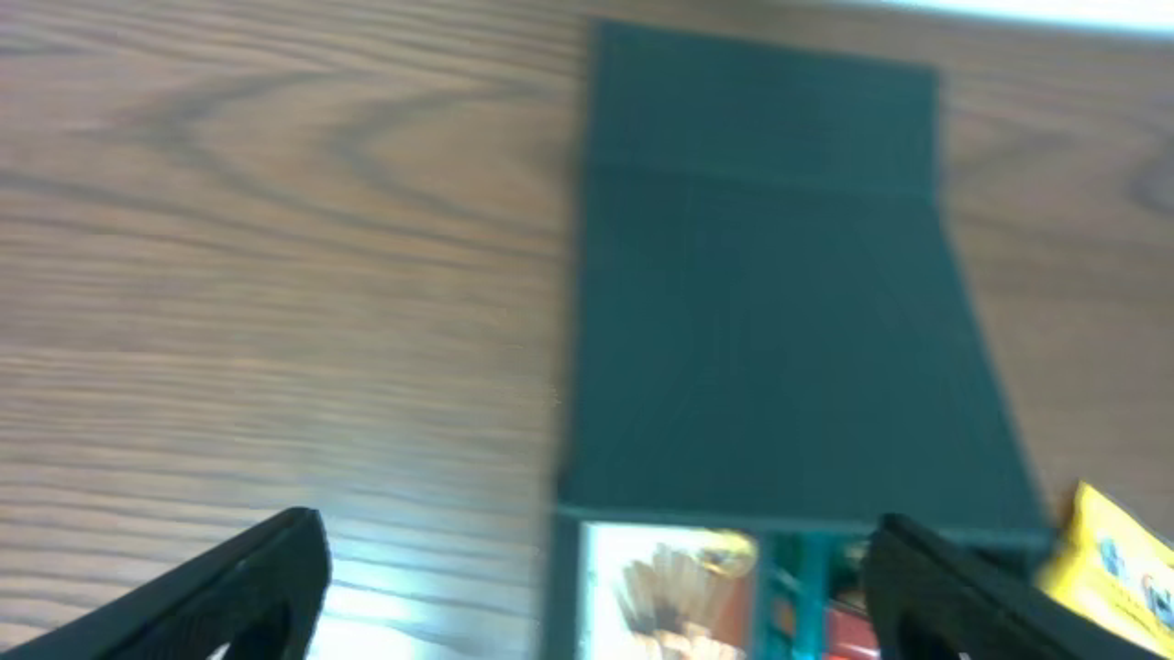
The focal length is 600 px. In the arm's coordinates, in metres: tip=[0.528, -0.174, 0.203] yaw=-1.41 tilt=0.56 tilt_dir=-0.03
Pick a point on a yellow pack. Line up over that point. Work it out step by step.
Yellow pack: at (1107, 576)
Going straight down, the gripper lands at: (539, 435)
Gap right in the picture: about 0.288 m
Gap up in the picture: about -0.069 m
Picture right, in the arm's axes = (cos(yaw), sin(yaw)) = (cos(-1.41), sin(-1.41)) = (0.160, -0.987)
Picture up, in the arm's axes = (-sin(yaw), cos(yaw)) = (0.987, 0.160)
Move = gap right * picture right + gap up * picture up = 0.288 * (0.160, -0.987) + (-0.069) * (0.987, 0.160) = (-0.022, -0.295) m
New position = tip + move = (0.528, -0.174) + (-0.022, -0.295) = (0.506, -0.469) m
Distance to move = sqrt((-0.022)^2 + (-0.295)^2) = 0.296 m
Lined up already (within 0.02 m)? 0.296 >= 0.02, so no
